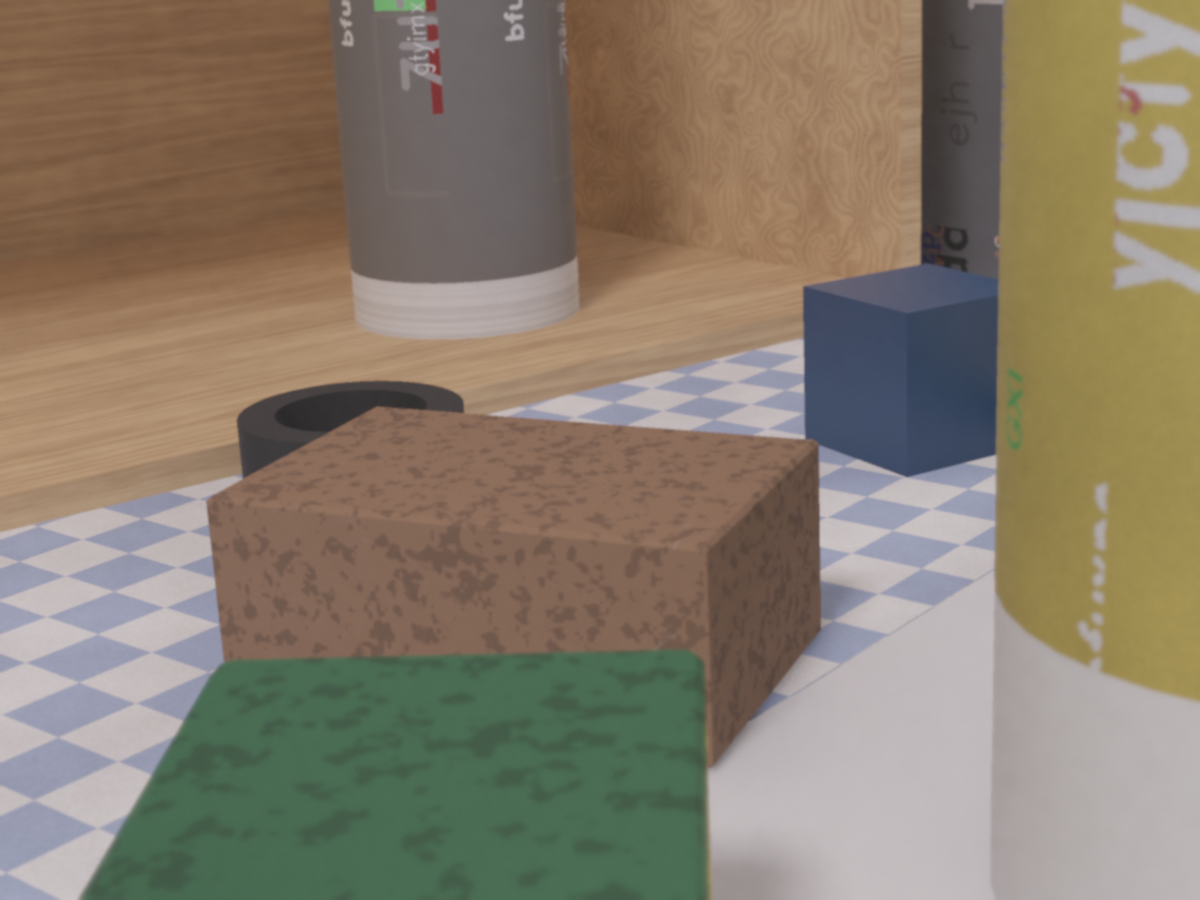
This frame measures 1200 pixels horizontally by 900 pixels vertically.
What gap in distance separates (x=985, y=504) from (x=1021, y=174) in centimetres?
18.3

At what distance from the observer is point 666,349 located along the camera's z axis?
19.48 inches

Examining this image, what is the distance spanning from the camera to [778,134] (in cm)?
56.9

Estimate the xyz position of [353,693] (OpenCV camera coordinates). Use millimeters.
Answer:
(-27, 27, 210)

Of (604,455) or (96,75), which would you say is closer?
(604,455)

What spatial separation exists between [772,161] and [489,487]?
11.80 inches

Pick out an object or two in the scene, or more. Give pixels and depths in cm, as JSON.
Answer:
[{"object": "cube", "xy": [903, 367], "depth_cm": 39.7}]

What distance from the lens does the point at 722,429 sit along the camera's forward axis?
44.3cm

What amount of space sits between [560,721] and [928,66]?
1.363ft

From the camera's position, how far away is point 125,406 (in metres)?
0.458

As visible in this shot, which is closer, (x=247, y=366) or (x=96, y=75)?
(x=247, y=366)

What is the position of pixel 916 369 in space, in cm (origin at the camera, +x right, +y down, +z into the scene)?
(6.6, -1.7, 39.8)

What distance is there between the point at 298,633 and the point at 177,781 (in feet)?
0.357

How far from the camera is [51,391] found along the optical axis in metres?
0.475

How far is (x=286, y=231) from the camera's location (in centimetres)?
67.5

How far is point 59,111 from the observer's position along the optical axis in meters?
0.646

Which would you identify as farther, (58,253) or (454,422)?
(58,253)

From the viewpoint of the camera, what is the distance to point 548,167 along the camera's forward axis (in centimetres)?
50.8
